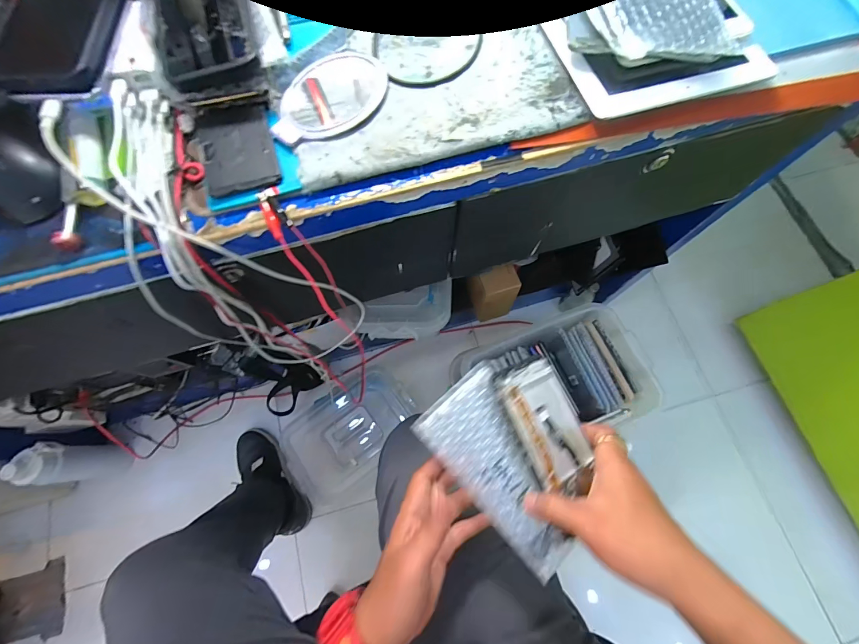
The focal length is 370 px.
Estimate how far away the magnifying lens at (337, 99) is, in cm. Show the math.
Edge pixels: (271, 131), (387, 73)
True span ≈ 12.0 cm
Span in the image = √((387 - 271)² + (131 - 73)²) = 130 px
Depth = focal length × true span / span in the image = 370 × 12.0 / 130 = 34.2 cm
